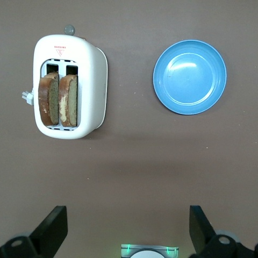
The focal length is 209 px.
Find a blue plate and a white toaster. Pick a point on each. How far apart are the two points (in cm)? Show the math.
Blue plate: pixel (189, 77), depth ≈ 57.8 cm
White toaster: pixel (92, 80), depth ≈ 44.4 cm
Difference in the image plane ≈ 24.2 cm
Depth difference = 57.8 − 44.4 = 13.4 cm
Straight-line distance = √(difference in the image plane² + depth difference²) = √(24.2² + 13.4²) = 27.7 cm
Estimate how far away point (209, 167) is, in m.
0.640
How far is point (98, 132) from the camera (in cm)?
62.3
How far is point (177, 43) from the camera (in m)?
0.545
